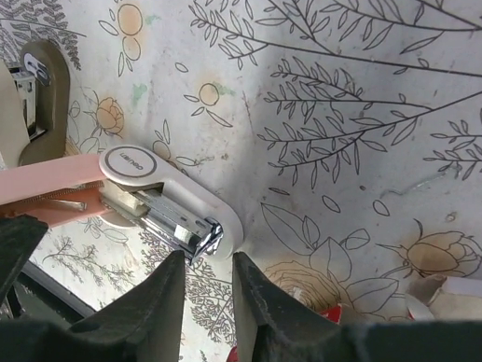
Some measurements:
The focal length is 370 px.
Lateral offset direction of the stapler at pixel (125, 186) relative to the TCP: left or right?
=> Relative to the gripper, the stapler at pixel (125, 186) is on the left.
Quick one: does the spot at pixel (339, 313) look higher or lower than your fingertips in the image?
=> The spot at pixel (339, 313) is lower in the image.
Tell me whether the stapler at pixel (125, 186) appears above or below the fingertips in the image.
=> The stapler at pixel (125, 186) appears above the fingertips in the image.
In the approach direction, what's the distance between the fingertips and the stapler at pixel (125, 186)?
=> Depth-wise, along the approach, the stapler at pixel (125, 186) lies in front of the fingers by 21 millimetres.
